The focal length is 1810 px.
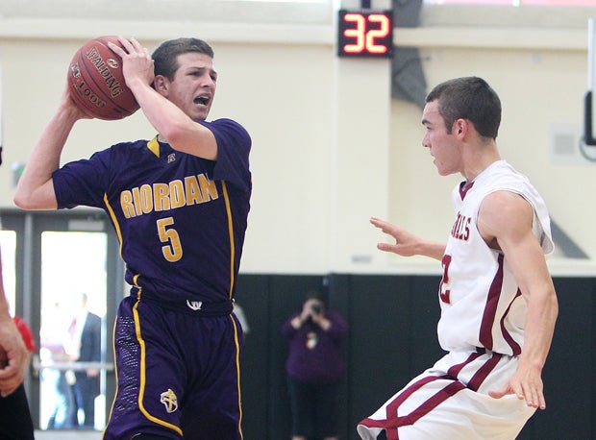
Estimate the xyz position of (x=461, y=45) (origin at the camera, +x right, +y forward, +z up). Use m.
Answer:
(1.75, 19.28, 1.86)

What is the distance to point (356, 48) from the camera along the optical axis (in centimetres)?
1873

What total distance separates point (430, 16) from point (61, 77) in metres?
4.03

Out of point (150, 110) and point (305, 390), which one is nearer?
point (150, 110)

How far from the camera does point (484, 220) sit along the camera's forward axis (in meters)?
6.08

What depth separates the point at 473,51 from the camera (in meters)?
19.4

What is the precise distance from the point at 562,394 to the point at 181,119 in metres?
13.3

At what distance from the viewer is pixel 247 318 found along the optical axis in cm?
1902

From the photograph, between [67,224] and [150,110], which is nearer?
[150,110]

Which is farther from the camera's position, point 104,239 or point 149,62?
point 104,239

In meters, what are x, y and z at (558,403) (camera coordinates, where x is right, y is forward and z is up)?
(2.72, 18.91, -1.92)

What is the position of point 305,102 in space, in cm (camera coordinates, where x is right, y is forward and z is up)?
(8, 1934, 126)

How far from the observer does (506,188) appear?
606 centimetres

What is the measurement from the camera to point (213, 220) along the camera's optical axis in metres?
6.56

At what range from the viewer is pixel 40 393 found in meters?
19.1

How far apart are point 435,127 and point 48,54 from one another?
12882 mm

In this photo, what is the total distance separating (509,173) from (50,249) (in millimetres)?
13566

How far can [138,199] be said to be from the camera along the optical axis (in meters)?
6.57

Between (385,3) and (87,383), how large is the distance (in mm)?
5130

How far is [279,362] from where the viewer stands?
62.6 feet

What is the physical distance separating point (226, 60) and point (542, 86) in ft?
11.2
